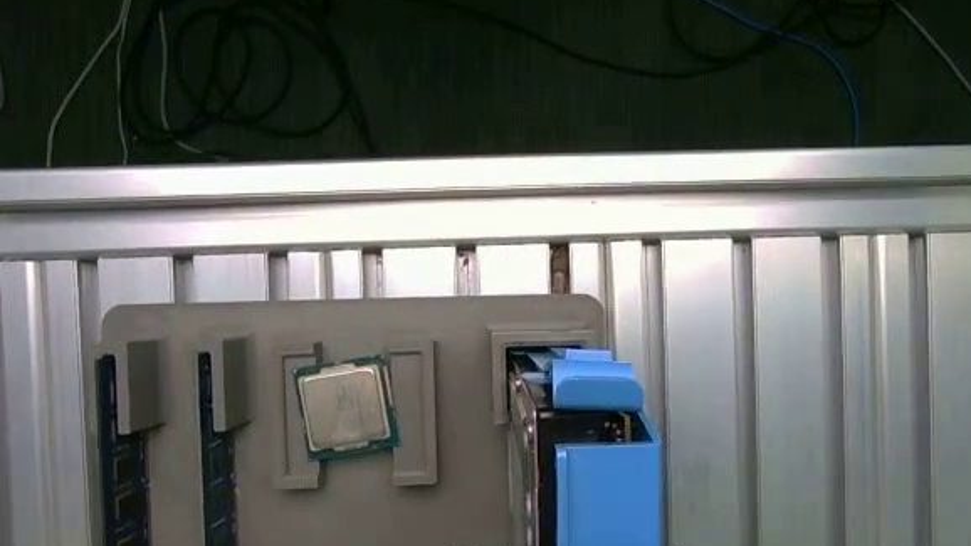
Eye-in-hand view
The breadth of the square chip is about four centimetres.
